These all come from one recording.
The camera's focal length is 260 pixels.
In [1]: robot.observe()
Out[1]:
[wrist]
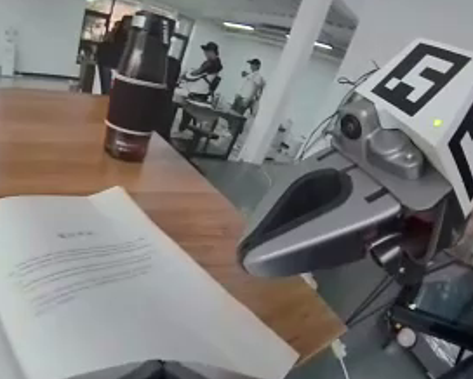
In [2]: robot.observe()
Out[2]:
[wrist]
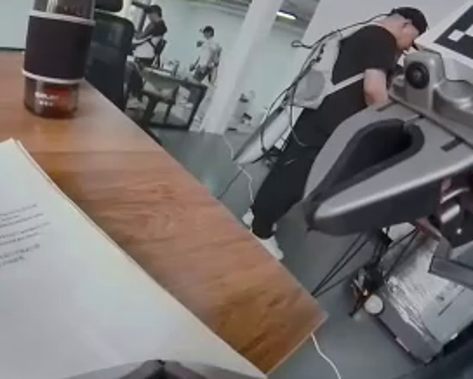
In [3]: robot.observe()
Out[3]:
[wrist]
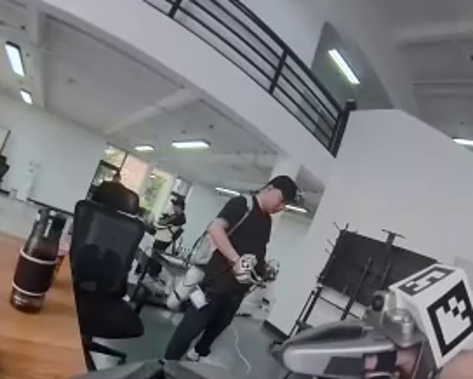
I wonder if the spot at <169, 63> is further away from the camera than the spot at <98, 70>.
No.
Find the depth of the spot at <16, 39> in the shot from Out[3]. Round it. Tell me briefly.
Maybe 250 cm.
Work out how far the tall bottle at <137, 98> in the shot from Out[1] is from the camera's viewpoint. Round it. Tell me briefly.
Depth: 41 cm.
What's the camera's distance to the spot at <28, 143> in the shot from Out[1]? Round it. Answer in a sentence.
Its depth is about 38 cm.
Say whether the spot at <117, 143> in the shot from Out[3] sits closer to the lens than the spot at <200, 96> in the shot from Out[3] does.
No.
